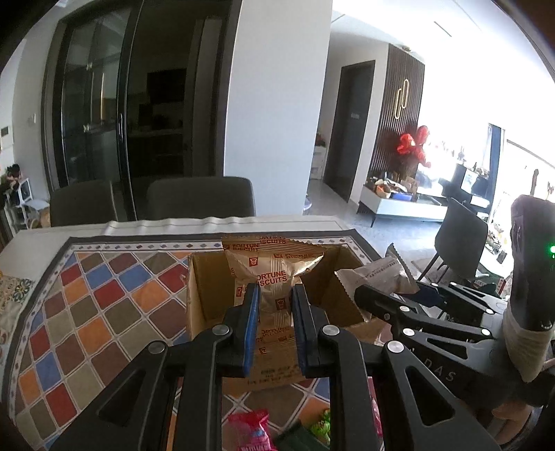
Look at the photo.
Give me the depth of the gold biscuit packet at 273,273. In metres, please. 0.13 m
camera to the point at 293,149 distance pls
In metres, please. 1.33 m
is the point at 197,212 nearer to camera compared to the point at 271,85
(yes/no) yes
what is distance between the point at 271,85 and the point at 197,212
In metres, please. 0.96 m
